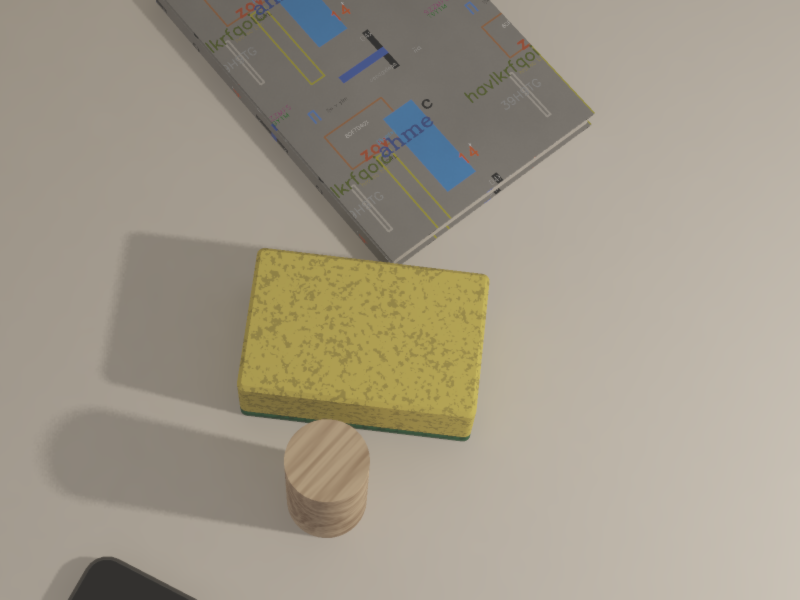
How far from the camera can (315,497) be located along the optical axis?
0.748 m

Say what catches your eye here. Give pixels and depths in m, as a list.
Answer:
- cylinder (326, 478): 0.751 m

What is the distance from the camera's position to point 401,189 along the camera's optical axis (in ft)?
2.810

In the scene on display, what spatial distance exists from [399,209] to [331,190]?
34 millimetres

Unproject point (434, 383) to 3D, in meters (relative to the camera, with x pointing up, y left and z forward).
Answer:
(-0.037, -0.015, 0.793)

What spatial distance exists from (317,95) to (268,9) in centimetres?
5.4

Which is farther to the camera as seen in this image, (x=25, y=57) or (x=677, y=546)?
(x=25, y=57)

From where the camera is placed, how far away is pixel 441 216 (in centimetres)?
85.2

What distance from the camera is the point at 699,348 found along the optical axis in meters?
0.846

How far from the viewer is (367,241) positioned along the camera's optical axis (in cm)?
85.3

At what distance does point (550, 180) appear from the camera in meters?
0.876

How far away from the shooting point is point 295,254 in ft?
2.670

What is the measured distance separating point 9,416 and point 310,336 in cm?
14.7

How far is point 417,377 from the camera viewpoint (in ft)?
2.606

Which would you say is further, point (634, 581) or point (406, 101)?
point (406, 101)

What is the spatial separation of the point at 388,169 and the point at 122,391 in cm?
16.6

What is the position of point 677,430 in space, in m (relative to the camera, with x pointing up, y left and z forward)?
(-0.061, -0.130, 0.831)
